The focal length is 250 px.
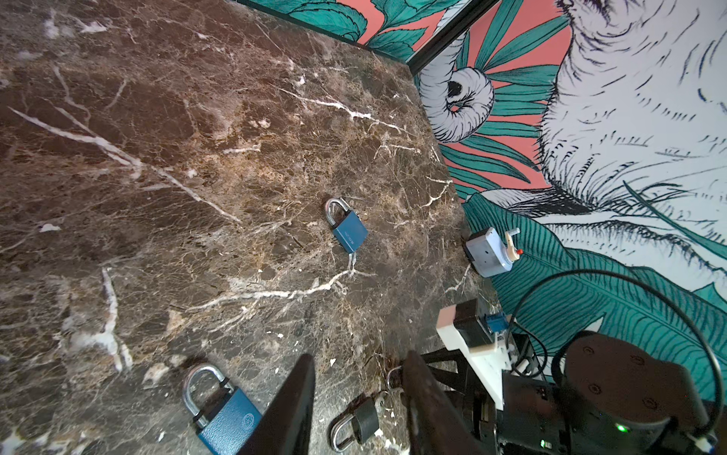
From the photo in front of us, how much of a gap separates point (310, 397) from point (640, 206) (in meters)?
0.670

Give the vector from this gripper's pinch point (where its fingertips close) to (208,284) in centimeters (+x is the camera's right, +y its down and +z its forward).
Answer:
(-13.3, 0.5, 13.7)

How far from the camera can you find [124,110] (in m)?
0.227

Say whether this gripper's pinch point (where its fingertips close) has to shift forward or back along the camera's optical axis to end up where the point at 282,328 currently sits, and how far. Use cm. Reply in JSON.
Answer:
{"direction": "forward", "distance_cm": 16.9}

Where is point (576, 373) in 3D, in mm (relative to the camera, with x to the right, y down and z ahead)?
(168, 109, 193)

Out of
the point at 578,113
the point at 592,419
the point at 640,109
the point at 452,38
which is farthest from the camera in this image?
the point at 452,38

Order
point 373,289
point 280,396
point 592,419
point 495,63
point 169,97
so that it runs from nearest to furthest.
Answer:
1. point 280,396
2. point 592,419
3. point 169,97
4. point 373,289
5. point 495,63

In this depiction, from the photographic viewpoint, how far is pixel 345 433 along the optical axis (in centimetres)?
27.5

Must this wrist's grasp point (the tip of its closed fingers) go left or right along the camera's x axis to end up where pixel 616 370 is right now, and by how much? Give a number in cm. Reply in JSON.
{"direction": "right", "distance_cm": 19.2}

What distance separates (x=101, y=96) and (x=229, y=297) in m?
0.196

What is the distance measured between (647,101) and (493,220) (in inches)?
12.75

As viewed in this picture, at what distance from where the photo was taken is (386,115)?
51.1 centimetres

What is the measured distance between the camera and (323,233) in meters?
0.330

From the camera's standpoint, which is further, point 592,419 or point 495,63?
point 495,63

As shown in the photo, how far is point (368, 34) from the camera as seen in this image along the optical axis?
55.5 centimetres

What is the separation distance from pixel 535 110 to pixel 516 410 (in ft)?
1.806

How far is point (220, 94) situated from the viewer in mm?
292

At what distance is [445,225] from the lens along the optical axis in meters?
0.542

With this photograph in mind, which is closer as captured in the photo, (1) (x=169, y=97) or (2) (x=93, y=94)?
(2) (x=93, y=94)

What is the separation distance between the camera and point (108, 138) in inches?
8.45

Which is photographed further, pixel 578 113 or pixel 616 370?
pixel 578 113

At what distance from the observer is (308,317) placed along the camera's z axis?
0.935 feet

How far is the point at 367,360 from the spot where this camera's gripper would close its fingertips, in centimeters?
25.3

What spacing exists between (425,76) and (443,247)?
459 mm

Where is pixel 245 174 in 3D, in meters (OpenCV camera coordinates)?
(-0.123, -0.046, 0.284)

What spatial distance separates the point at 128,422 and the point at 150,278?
0.306 ft

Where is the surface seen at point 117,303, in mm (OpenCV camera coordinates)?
(-178, 59, 190)
